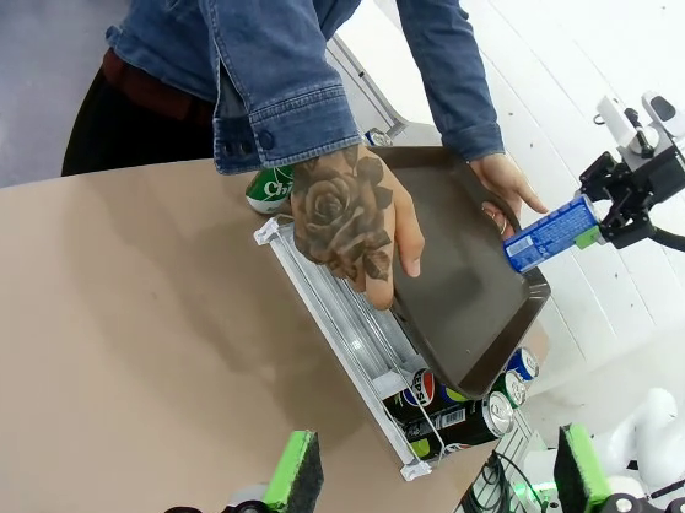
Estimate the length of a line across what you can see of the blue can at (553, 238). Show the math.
Physical span: about 4.7 cm
Edges: (542, 219), (561, 251)
Span in the image = sqrt((561 - 542)^2 + (251 - 219)^2) = 37 px
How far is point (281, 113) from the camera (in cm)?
34.1
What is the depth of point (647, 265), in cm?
154.5
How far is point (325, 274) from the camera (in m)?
0.601
